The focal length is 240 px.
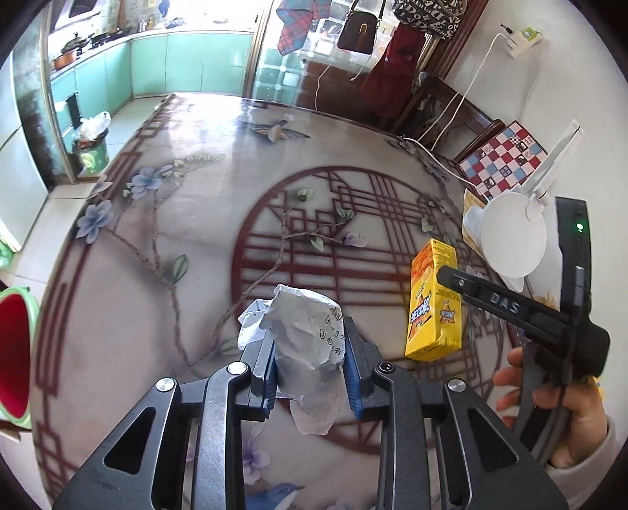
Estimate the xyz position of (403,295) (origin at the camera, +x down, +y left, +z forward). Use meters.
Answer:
(0.046, -0.116, 0.279)

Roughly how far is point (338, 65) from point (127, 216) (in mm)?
981

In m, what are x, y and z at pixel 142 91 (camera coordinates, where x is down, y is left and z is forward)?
(-1.752, 1.750, 1.604)

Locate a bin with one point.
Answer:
(92, 147)

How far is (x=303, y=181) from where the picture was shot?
1.104ft

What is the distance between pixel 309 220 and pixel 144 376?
25.3cm

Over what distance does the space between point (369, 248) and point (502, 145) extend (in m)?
0.578

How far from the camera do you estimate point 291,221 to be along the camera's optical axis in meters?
0.291

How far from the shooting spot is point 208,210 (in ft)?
0.870

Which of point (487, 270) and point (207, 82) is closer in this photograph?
point (487, 270)

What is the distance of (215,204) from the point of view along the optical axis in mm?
273

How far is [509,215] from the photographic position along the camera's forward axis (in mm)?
327

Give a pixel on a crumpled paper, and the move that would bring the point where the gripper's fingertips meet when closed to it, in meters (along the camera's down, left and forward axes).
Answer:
(304, 345), offset (0.000, 0.002, -0.039)

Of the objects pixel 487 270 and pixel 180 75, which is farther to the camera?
pixel 180 75

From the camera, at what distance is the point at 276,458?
151mm

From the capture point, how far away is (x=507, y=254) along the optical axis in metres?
0.337

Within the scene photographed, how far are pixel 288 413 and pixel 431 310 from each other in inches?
6.51

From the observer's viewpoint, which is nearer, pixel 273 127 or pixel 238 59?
pixel 273 127

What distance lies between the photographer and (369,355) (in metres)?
0.085
